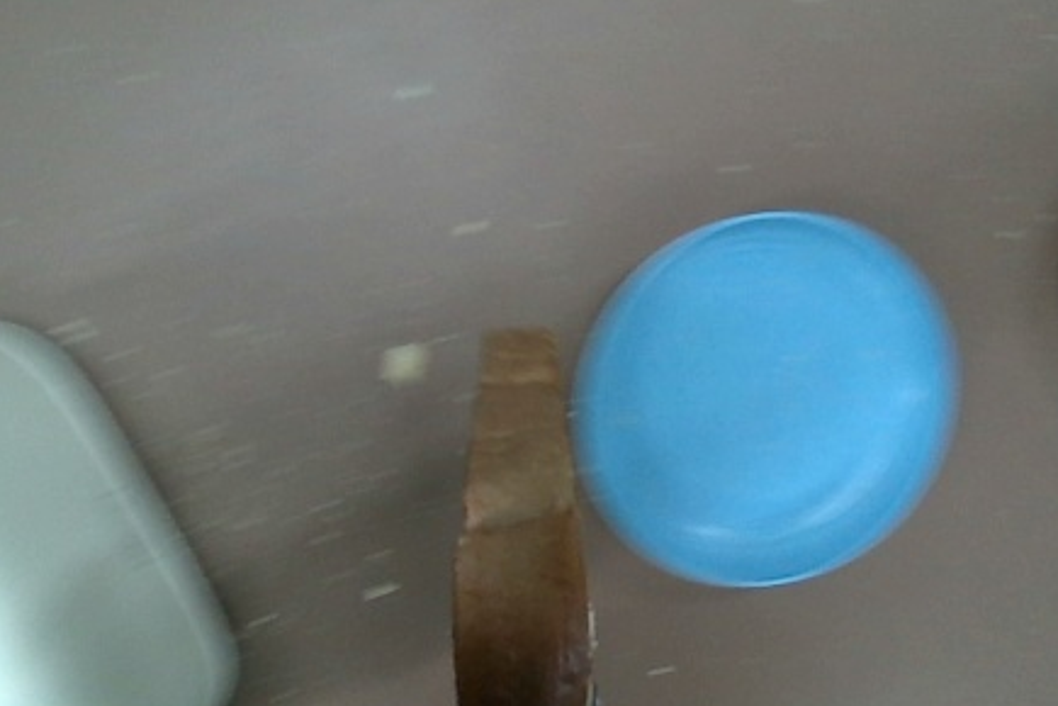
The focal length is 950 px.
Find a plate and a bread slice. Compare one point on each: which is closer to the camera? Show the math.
Plate: at (764, 380), depth: about 50.7 cm
Bread slice: at (521, 595), depth: about 13.1 cm
Depths: 13.1 < 50.7
Closer: bread slice
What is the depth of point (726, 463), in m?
0.512
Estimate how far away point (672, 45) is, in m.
0.470
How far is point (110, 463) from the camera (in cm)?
43.3
